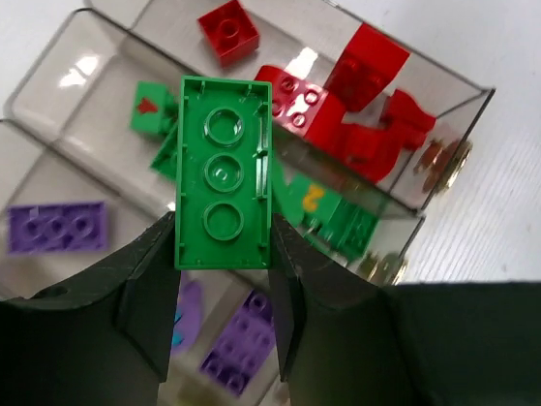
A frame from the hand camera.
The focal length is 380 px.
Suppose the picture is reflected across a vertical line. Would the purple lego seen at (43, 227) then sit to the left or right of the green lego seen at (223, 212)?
Right

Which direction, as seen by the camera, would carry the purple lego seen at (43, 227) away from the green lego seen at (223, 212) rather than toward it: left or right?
Left

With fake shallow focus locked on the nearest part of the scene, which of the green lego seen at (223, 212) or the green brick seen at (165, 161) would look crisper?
The green lego

